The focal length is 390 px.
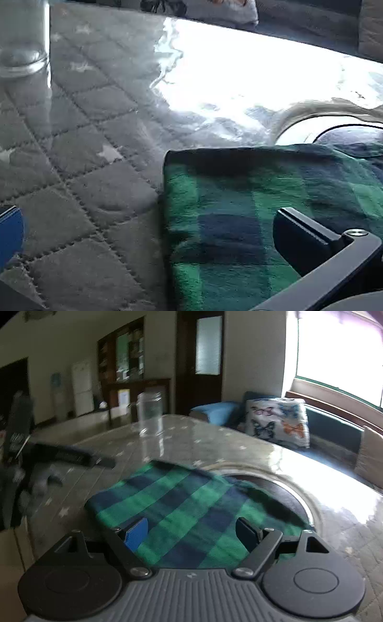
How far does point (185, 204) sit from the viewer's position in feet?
0.839

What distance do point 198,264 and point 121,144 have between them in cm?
14.2

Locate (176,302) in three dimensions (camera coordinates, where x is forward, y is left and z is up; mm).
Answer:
(198, 6, -78)

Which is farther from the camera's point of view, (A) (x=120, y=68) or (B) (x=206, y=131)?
(A) (x=120, y=68)

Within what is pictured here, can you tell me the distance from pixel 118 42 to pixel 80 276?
14.06 inches

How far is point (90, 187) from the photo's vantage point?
275 mm

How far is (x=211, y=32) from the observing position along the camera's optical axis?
1.894ft

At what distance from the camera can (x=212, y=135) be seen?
0.356 meters

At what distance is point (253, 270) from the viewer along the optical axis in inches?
8.67

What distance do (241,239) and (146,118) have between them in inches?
6.55

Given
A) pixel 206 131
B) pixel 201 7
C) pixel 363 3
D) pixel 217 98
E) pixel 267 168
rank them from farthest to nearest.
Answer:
pixel 363 3 → pixel 201 7 → pixel 217 98 → pixel 206 131 → pixel 267 168

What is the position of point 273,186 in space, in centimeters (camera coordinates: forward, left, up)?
(28.4, -6.1, -2.3)

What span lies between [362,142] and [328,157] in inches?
4.05

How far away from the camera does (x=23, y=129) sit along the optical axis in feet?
1.023

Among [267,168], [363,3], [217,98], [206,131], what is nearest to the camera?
[267,168]

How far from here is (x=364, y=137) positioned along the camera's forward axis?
0.408 metres

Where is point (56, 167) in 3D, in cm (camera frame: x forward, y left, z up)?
(28.5, 10.2, -1.0)

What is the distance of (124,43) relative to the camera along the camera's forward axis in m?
0.492

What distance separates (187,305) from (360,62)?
1.792ft

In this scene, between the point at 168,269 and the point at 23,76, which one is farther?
the point at 23,76

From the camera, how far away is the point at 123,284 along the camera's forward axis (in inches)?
8.54

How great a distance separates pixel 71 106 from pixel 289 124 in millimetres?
222

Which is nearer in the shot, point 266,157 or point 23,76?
point 266,157
